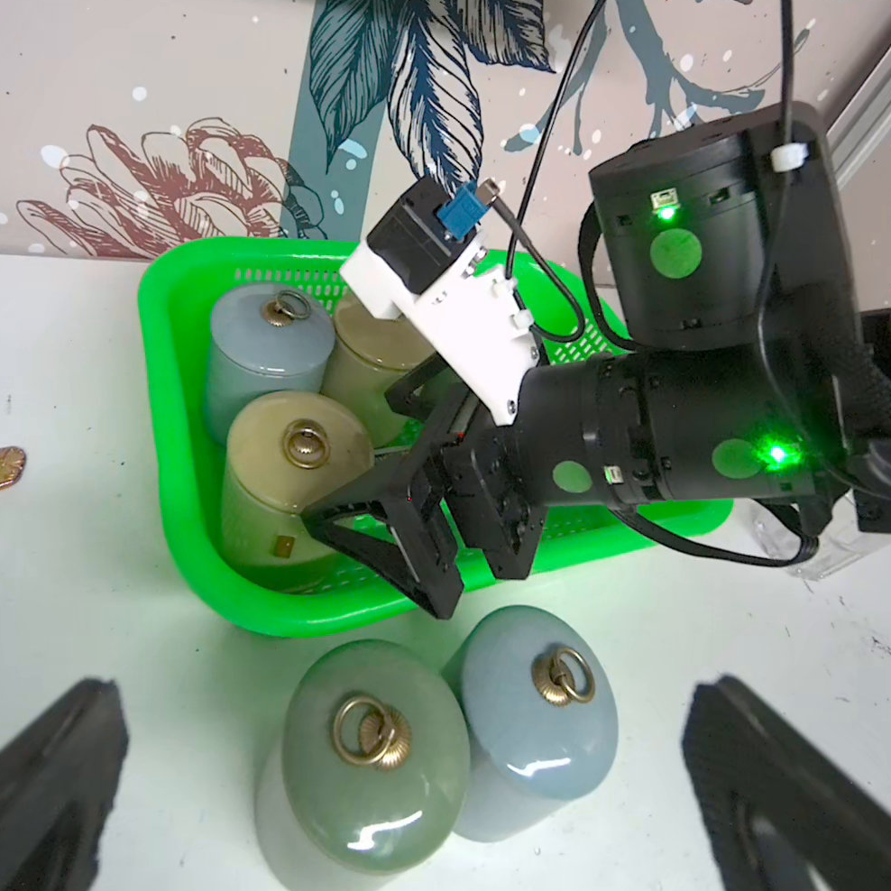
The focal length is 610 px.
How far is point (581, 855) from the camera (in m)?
0.323
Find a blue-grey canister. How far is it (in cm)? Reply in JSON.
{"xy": [537, 700], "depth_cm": 27.3}
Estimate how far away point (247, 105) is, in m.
0.527
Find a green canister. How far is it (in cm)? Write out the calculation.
Location: (374, 749)
Endpoints: (276, 742), (457, 815)
Apparent span = √((457 - 276)² + (815 - 742)²) = 195 px
True span ≈ 7.6 cm
Distance from the camera = focal length × true span / apparent span = 610 × 7.6 / 195 = 23.8 cm
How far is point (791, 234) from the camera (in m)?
0.179
